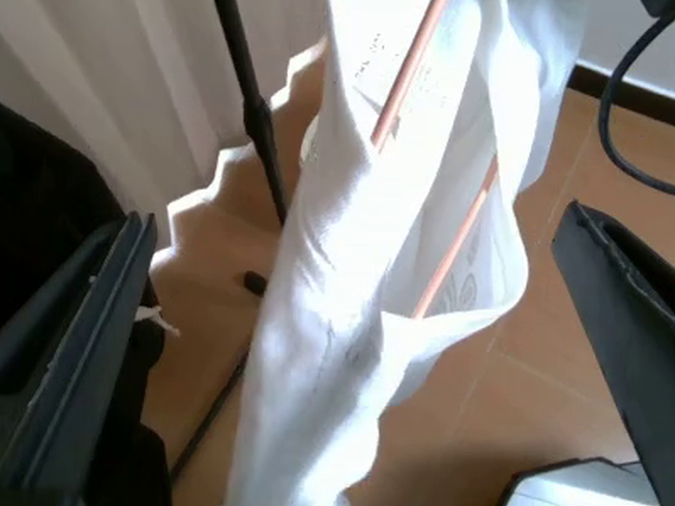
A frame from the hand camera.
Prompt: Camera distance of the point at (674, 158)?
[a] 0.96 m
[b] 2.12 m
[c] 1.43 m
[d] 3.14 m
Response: [c]

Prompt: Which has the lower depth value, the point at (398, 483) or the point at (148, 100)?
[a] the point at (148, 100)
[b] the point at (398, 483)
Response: [a]

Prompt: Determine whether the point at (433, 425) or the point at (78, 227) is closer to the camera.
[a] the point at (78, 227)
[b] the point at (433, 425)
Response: [a]

